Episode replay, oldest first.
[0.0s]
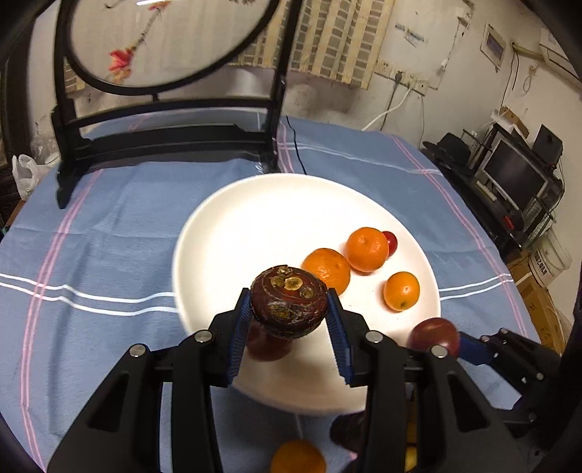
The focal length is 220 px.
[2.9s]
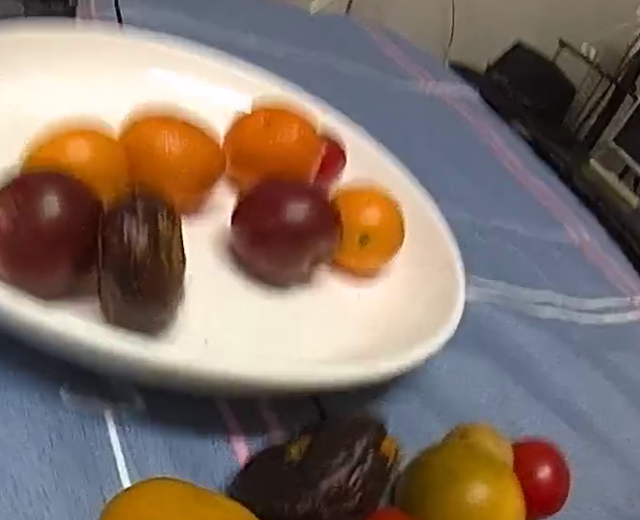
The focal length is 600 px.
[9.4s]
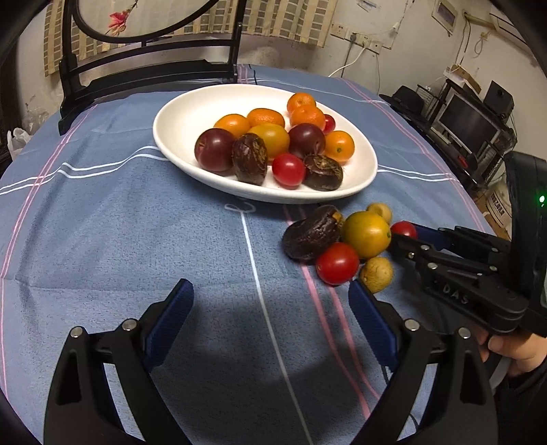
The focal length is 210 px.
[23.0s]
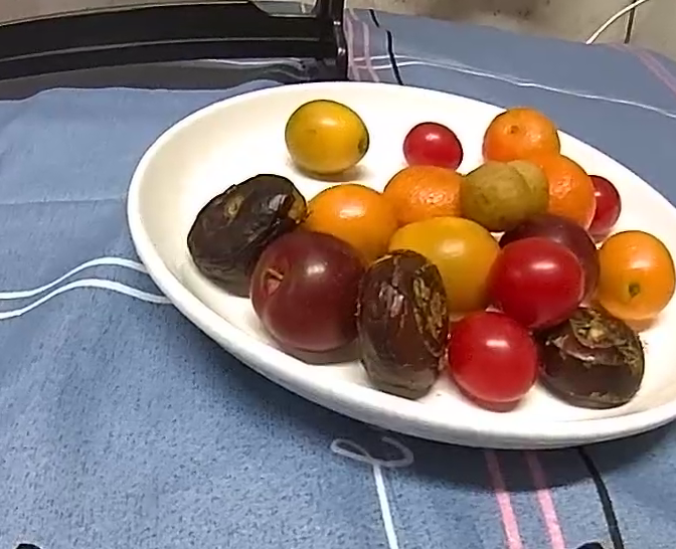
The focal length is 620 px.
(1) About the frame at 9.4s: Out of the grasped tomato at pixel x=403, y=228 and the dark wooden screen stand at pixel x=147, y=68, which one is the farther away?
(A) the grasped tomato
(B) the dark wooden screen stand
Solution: B
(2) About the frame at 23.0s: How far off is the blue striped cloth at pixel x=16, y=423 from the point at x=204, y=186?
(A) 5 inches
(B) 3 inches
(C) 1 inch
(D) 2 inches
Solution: A
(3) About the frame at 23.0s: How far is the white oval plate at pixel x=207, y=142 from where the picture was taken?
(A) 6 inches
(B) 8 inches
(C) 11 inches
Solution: C
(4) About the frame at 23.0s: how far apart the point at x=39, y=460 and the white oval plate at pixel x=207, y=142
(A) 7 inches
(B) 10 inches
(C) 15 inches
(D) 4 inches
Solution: A
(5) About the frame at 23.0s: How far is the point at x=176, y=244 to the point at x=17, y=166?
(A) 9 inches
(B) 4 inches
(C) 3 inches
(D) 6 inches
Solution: D
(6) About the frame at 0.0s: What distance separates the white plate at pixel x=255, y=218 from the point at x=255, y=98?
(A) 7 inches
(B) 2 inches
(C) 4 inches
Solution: A
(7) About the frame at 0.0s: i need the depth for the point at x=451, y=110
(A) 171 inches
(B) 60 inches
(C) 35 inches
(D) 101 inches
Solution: C
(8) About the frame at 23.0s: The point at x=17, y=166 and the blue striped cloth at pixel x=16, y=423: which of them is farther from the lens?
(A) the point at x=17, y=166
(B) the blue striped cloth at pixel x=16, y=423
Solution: A
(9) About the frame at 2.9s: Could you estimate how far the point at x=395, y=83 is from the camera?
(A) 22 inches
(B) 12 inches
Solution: A
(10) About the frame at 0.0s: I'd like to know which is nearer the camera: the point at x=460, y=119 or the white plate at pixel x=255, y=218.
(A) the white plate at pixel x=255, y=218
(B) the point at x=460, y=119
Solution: A
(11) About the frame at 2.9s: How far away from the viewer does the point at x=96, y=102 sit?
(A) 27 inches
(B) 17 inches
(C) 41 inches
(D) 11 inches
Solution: D
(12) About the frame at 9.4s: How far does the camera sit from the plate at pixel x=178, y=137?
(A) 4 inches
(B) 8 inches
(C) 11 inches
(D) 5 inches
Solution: B
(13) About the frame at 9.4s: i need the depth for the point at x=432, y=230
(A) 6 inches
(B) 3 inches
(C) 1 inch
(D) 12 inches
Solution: A
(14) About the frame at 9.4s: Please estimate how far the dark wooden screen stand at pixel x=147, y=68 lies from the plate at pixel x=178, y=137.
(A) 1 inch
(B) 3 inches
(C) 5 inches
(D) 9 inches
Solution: D
